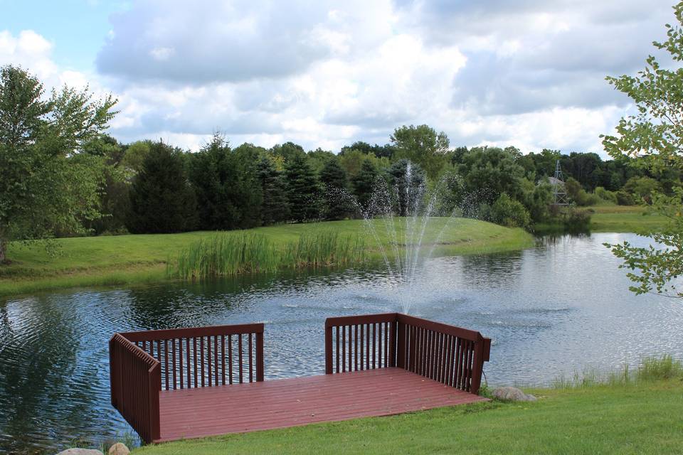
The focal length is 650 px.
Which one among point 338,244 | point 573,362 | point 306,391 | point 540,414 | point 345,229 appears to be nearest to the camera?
point 540,414

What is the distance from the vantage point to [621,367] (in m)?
13.3

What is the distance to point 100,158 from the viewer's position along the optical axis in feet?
88.7

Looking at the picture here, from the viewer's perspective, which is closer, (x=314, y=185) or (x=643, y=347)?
(x=643, y=347)

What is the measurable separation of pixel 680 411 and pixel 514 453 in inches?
96.7

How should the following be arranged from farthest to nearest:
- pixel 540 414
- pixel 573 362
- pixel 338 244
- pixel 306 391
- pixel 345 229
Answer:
1. pixel 345 229
2. pixel 338 244
3. pixel 573 362
4. pixel 306 391
5. pixel 540 414

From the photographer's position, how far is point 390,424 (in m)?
8.62

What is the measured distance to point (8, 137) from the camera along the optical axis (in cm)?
2447

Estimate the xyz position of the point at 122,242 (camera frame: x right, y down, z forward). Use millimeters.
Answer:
(-10865, 724, 32188)

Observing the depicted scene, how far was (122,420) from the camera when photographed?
1035cm

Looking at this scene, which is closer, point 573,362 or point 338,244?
point 573,362

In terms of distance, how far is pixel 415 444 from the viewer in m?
7.04

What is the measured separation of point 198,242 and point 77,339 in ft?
56.1

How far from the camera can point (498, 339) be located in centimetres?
1578

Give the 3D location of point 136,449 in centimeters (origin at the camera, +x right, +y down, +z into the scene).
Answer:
(-250, 272, 793)

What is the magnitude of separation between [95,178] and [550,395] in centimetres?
2191

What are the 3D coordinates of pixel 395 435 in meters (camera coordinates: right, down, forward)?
(0.66, 2.52, 7.85)

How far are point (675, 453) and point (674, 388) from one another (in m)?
5.24

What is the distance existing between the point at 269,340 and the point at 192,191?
25.6 m

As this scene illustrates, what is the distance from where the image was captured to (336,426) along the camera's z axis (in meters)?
8.56

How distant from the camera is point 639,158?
7773 mm

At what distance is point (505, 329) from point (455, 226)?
3462 cm

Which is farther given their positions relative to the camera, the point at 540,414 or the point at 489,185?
the point at 489,185
